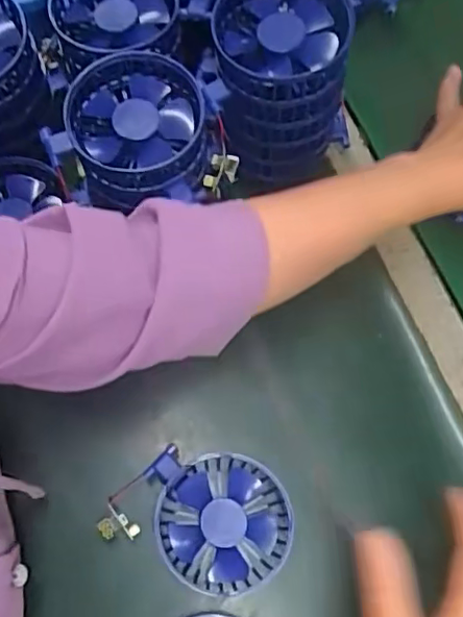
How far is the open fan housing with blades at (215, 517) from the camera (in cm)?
42.0
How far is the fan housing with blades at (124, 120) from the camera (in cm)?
41.7
